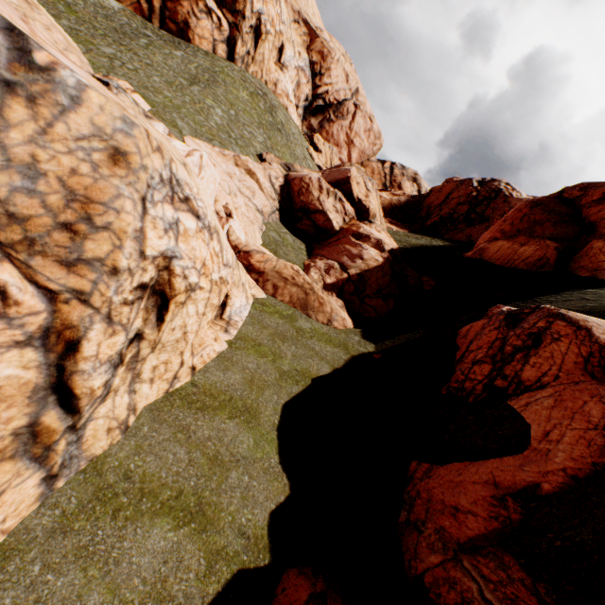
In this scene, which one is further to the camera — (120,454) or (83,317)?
(120,454)

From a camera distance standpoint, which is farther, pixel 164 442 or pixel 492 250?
pixel 492 250

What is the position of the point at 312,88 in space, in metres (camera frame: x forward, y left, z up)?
(57.16, -1.88, 40.46)

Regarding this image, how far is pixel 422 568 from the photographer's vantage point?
296 inches

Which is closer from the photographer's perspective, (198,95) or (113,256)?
(113,256)

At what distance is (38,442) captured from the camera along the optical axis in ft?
18.6

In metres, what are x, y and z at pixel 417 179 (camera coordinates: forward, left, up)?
(75.69, -28.74, 30.87)

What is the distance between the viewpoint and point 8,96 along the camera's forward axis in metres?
5.18

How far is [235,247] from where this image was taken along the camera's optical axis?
15844 mm

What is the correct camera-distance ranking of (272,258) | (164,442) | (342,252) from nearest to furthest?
(164,442) < (272,258) < (342,252)

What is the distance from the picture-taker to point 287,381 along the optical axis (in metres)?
11.8

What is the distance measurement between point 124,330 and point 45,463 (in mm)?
2925

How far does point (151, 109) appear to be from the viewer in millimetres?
20312

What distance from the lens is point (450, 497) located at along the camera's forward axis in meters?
8.30

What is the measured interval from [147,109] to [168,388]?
64.8 feet

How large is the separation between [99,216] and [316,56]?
6568cm

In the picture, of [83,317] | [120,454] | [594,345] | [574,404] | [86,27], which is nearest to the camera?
[83,317]

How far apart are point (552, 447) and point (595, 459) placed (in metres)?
0.84

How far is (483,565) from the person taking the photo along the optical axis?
271 inches

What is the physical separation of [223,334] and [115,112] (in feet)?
25.4

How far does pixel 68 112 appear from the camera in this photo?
5688mm

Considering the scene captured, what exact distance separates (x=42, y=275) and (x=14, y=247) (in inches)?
25.0

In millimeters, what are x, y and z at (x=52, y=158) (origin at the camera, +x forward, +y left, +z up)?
(5477, 4527, 2610)
